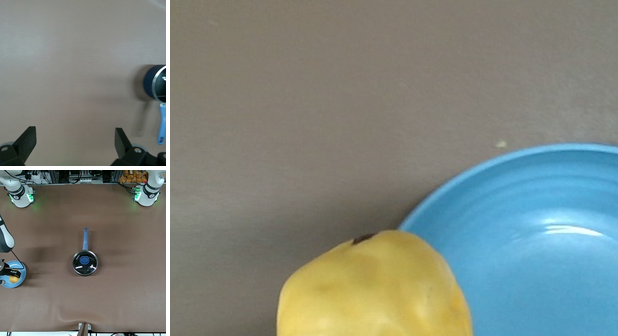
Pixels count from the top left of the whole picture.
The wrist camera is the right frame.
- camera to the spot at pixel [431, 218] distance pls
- About 8.7in
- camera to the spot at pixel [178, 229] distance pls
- About 10.7in
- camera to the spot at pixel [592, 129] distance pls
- About 8.9in
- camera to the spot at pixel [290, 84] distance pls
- About 10.2in
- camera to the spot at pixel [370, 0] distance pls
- About 9.9in
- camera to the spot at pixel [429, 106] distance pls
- About 9.5in
